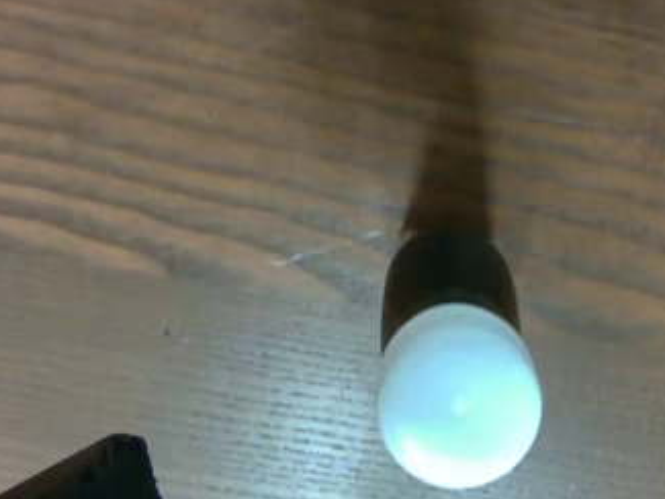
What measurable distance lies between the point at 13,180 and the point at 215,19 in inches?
3.44

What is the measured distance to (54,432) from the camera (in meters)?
0.253

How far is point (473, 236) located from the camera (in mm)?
220

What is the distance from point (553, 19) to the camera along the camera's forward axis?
8.29 inches

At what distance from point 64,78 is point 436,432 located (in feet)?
0.606

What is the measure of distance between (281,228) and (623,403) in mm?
134

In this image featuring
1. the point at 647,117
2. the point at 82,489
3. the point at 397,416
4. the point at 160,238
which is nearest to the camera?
the point at 82,489

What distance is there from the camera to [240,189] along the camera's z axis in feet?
0.765

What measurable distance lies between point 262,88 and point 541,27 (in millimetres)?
95

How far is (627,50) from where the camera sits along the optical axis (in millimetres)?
208

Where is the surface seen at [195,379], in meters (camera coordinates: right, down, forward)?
(-0.046, 0.045, 0.243)

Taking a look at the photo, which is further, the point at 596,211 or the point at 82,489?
the point at 596,211

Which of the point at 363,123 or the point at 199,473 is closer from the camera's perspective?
the point at 363,123

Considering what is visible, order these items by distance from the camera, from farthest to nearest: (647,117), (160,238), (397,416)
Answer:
1. (160,238)
2. (647,117)
3. (397,416)

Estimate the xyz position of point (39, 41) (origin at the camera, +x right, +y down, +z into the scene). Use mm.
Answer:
(-95, -69, 238)

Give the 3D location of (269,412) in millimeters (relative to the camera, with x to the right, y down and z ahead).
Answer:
(-21, 57, 241)

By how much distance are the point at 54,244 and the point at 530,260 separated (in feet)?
0.532

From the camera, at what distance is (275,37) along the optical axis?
0.740 ft

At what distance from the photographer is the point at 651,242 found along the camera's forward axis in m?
0.214

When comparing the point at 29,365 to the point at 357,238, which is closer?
the point at 357,238

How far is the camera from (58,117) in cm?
24.0

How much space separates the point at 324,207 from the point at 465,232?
0.049 m

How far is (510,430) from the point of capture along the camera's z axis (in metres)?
0.114
